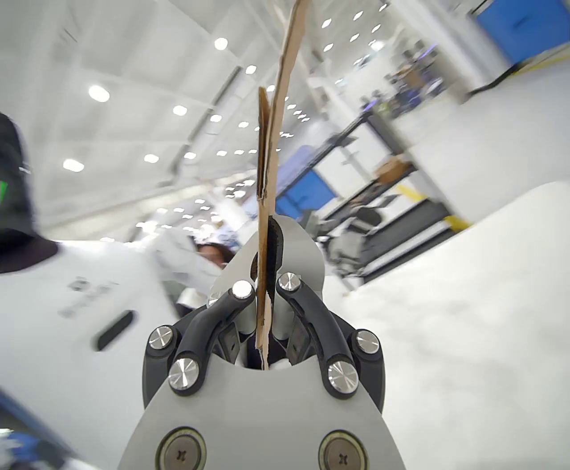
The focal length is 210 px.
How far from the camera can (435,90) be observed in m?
3.42

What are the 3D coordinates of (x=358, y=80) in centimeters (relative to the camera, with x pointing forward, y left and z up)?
(433.5, -195.7, 320.3)

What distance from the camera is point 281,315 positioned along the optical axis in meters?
0.09

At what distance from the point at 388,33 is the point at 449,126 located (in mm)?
2225

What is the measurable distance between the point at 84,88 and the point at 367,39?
5030mm

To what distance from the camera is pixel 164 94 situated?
3292 mm

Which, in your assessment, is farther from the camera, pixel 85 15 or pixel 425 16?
pixel 425 16

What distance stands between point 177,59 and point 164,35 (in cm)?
35.4

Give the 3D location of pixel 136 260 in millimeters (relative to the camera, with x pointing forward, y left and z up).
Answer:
(374, 226, -51)

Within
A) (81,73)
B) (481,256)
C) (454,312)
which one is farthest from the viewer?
(81,73)

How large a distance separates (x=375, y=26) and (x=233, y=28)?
2.86 m

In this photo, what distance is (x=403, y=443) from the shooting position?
283 millimetres

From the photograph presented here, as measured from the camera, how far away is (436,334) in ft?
1.23

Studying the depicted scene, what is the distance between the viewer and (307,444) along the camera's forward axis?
0.05 metres

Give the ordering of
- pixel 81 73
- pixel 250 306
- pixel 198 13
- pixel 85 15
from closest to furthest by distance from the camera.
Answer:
1. pixel 250 306
2. pixel 85 15
3. pixel 81 73
4. pixel 198 13

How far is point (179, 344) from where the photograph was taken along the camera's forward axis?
0.07m

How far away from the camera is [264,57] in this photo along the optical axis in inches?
153.18

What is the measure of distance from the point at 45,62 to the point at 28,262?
10.872ft

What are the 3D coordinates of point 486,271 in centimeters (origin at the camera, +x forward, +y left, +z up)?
(38.7, -43.8, -8.1)

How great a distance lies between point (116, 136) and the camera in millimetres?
3322

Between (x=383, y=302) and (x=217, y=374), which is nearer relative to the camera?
(x=217, y=374)

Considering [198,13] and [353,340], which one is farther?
[198,13]

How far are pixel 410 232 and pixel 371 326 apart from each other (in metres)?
0.96
